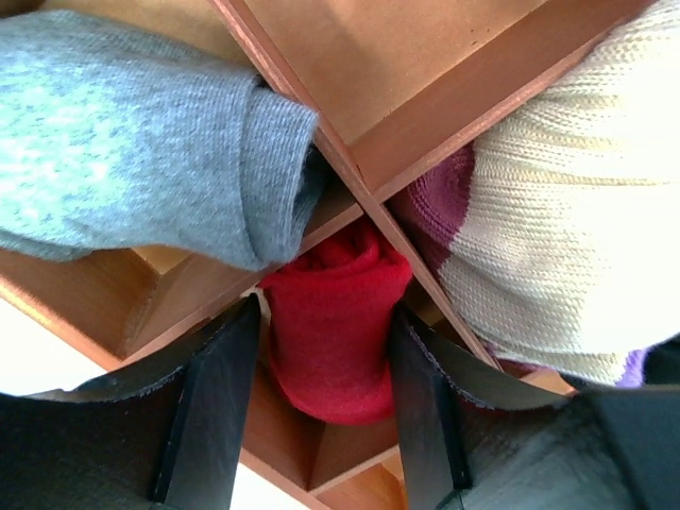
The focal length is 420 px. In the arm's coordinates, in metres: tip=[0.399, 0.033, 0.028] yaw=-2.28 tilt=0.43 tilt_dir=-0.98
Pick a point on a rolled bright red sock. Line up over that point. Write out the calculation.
Rolled bright red sock: at (335, 329)
Going straight down, the gripper lands at: (321, 307)
Gap right in the image: about 0.002 m
Gap up in the image: about 0.008 m, ignoring height (the point only appears below the landing spot because of the viewpoint)
Image right, in the arm's axes = (cos(yaw), sin(yaw)) = (cos(-2.28), sin(-2.28)) = (-0.651, -0.759)
Image up, in the arm's axes = (-sin(yaw), cos(yaw)) = (0.759, -0.651)
Move = gap right * image right + gap up * image up = 0.002 * (-0.651, -0.759) + 0.008 * (0.759, -0.651) = (0.005, -0.007) m
New position = tip + move = (0.399, 0.033) + (0.005, -0.007) = (0.404, 0.026) m
Length of the move = sqrt(0.005^2 + (-0.007)^2) = 0.009 m
Lined up before the move (within 0.02 m)? 0.009 < 0.02, so yes
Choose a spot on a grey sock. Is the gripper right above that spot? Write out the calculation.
Grey sock: at (138, 138)
Going straight down, the gripper lands at: (321, 307)
Gap right in the image: about -0.043 m
Gap up in the image: about 0.065 m
Image right, in the arm's axes = (cos(yaw), sin(yaw)) = (cos(-2.28), sin(-2.28)) = (-0.651, -0.759)
Image up, in the arm's axes = (-sin(yaw), cos(yaw)) = (0.759, -0.651)
Move = gap right * image right + gap up * image up = -0.043 * (-0.651, -0.759) + 0.065 * (0.759, -0.651) = (0.077, -0.010) m
New position = tip + move = (0.399, 0.033) + (0.077, -0.010) = (0.476, 0.023) m
Length of the move = sqrt(0.077^2 + (-0.010)^2) = 0.078 m
Lined up (within 0.02 m)? 0.078 >= 0.02, so no
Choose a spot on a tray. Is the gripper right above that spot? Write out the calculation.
Tray: at (425, 138)
Going straight down, the gripper lands at: (321, 307)
Gap right in the image: about 0.028 m
Gap up in the image: about 0.061 m
Image right, in the arm's axes = (cos(yaw), sin(yaw)) = (cos(-2.28), sin(-2.28)) = (-0.651, -0.759)
Image up, in the arm's axes = (-sin(yaw), cos(yaw)) = (0.759, -0.651)
Move = gap right * image right + gap up * image up = 0.028 * (-0.651, -0.759) + 0.061 * (0.759, -0.651) = (0.028, -0.061) m
New position = tip + move = (0.399, 0.033) + (0.028, -0.061) = (0.427, -0.028) m
Length of the move = sqrt(0.028^2 + (-0.061)^2) = 0.067 m
Lined up (within 0.02 m)? 0.067 >= 0.02, so no
